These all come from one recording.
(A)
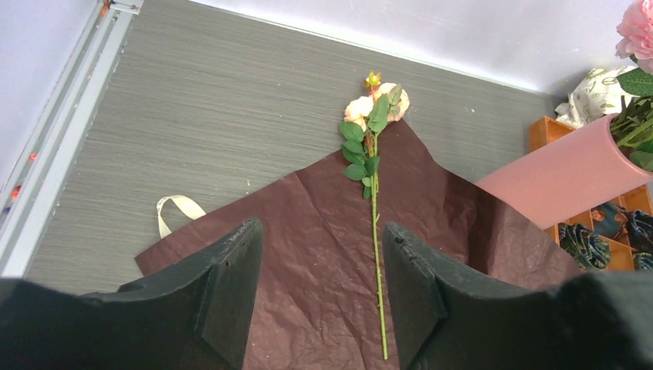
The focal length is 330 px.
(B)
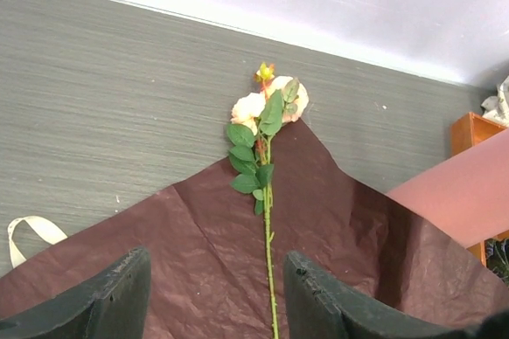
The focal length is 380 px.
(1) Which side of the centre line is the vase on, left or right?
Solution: Right
